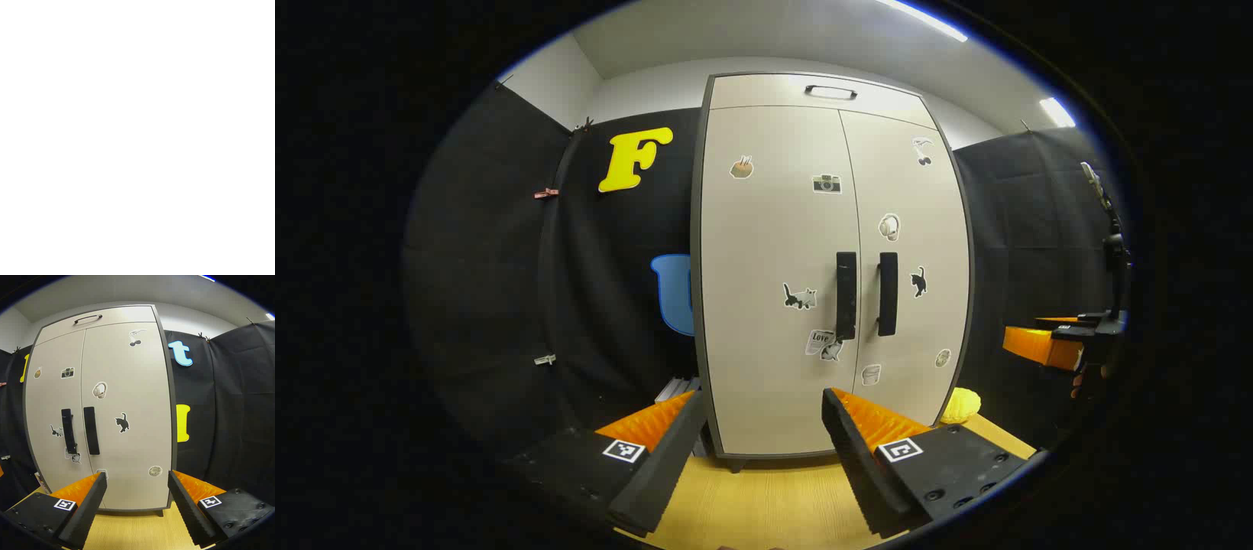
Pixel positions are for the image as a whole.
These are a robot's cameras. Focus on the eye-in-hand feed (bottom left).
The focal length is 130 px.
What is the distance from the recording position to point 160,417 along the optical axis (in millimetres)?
336

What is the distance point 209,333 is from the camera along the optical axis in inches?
36.19

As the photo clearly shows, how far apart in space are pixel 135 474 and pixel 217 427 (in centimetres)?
80.2

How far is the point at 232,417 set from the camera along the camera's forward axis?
27.95 inches

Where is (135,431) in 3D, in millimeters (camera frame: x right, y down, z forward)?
(-6, 59, 338)

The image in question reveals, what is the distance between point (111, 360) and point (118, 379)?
2.73 inches

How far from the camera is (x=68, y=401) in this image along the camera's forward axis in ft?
1.125

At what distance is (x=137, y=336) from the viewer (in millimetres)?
320

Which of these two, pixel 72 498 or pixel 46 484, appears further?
pixel 46 484

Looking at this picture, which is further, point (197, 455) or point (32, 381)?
point (197, 455)

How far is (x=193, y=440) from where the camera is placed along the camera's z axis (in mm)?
874

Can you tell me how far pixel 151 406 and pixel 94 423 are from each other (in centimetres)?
15.9

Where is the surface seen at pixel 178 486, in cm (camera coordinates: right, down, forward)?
(4.0, 8.0, 9.7)

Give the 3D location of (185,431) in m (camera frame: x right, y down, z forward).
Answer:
(0.343, 0.148, 0.840)

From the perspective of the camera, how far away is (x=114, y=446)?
341 mm

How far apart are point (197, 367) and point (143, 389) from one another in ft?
2.541

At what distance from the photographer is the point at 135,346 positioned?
0.320 m

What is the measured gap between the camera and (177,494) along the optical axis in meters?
0.092

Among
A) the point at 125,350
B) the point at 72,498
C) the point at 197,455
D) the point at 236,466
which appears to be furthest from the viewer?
the point at 197,455

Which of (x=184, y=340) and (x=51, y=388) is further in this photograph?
(x=184, y=340)

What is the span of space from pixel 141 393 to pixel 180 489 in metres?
0.273

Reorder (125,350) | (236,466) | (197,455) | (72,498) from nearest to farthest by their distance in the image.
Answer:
(72,498)
(125,350)
(236,466)
(197,455)

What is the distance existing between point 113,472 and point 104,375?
0.334m
